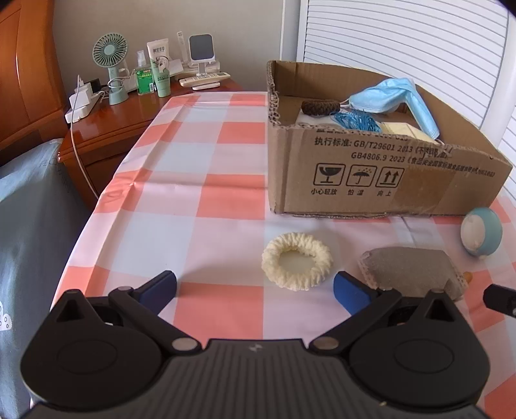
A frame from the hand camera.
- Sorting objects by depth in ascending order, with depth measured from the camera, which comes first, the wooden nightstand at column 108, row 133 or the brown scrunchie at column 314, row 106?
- the brown scrunchie
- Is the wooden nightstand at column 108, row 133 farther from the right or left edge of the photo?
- right
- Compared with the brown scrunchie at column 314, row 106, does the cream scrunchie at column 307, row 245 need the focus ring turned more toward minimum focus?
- yes
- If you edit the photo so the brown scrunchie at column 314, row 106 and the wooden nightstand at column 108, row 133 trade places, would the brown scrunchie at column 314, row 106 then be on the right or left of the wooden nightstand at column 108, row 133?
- left
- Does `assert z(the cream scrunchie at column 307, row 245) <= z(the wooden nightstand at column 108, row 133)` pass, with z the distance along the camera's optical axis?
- yes
